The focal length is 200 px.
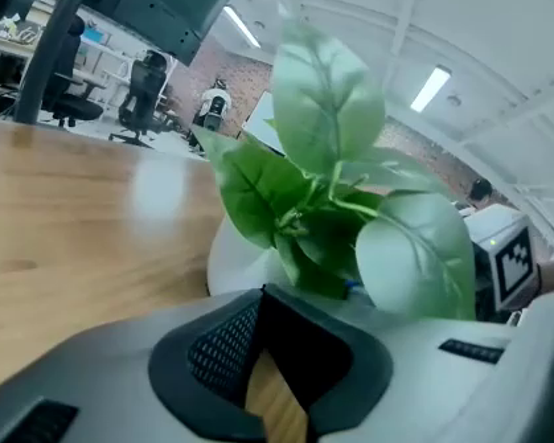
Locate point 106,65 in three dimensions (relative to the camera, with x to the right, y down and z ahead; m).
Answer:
(-2.248, -2.011, 1.597)

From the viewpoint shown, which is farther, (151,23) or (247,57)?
(247,57)

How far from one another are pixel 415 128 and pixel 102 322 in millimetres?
4024

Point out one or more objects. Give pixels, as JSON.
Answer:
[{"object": "pot", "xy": [229, 258]}]

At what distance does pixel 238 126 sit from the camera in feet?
11.203

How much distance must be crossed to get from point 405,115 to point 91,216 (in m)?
4.010

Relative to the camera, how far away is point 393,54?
1.853m

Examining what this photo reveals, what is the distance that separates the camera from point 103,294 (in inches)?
4.23

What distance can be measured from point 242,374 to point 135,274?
0.113 metres

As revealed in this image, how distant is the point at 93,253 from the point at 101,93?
2991mm

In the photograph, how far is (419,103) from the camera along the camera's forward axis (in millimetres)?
2167

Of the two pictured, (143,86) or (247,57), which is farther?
(247,57)

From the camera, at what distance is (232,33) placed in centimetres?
277.3

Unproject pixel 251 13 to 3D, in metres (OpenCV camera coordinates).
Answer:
(-0.328, -3.250, 2.139)

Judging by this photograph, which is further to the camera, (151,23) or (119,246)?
(151,23)

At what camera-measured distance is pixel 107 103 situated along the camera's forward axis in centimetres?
180.8

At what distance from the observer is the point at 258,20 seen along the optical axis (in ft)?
7.352

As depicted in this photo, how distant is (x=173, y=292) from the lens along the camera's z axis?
0.148 m
